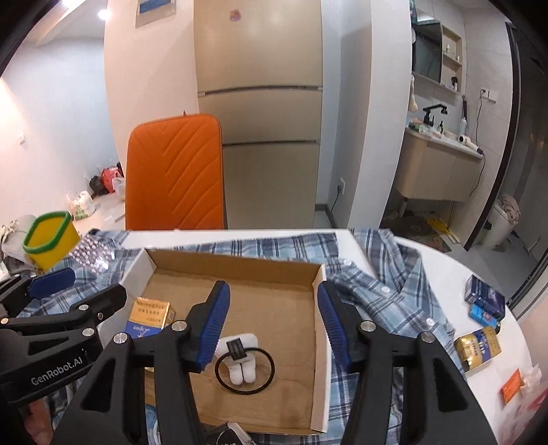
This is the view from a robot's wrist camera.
distance camera point (269, 74)
In m, please. Number only.

0.653

Find the depth of the white counter at pixel (445, 260). In m, please. Number only.

0.284

In this picture, how far from the camera is the blue plaid shirt at pixel (387, 291)? In m, please. Number only.

0.236

What's the z-distance of point (313, 105) from the camera? In m, please. Number only.

0.740

Please tell me the depth of point (156, 156) as seen from the camera. In m, please. Number only.

0.480

